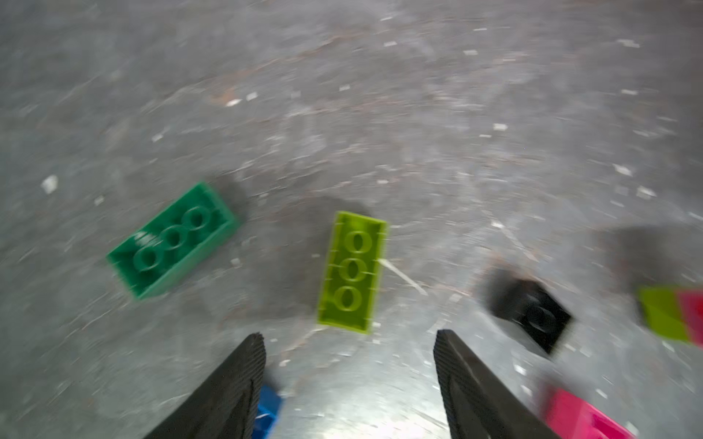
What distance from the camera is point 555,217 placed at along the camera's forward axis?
0.631ft

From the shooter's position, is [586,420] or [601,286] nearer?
[586,420]

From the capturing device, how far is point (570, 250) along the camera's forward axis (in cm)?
18.8

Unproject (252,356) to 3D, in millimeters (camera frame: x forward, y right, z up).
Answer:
(87, -35, -49)

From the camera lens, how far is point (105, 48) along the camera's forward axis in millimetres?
189

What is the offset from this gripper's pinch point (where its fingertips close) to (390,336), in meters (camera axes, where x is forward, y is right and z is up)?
(0.069, 0.026, -0.029)

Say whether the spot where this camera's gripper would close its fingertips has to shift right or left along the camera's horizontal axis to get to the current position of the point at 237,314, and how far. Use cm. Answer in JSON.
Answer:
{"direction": "left", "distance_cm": 7.4}

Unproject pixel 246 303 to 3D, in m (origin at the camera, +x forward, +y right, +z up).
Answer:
(0.161, -0.069, -0.057)

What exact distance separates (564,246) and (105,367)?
0.32 m

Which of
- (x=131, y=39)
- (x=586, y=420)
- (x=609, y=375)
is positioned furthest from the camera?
(x=131, y=39)

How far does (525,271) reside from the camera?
18.2 centimetres

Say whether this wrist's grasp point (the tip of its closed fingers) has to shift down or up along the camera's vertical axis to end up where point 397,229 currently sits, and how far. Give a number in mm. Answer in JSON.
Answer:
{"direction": "up", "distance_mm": 37}

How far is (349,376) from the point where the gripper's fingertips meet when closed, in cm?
8.0

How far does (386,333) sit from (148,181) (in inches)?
7.54

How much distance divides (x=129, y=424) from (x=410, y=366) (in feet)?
0.56

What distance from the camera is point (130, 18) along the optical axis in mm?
196

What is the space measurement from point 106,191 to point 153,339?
0.325 ft

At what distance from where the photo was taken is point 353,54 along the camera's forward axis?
0.678 feet

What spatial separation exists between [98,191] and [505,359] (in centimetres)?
29.8

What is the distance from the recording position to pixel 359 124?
19.4cm

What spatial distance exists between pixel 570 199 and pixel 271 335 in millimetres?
245

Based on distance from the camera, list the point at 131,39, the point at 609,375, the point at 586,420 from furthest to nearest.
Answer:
the point at 131,39 → the point at 609,375 → the point at 586,420

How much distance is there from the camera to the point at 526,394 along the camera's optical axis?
165 millimetres

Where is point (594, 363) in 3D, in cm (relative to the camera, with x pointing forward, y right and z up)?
(17.2, 17.1, -10.1)

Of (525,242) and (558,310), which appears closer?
(558,310)

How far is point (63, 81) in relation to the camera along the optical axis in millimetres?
181

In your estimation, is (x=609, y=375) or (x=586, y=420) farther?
(x=609, y=375)
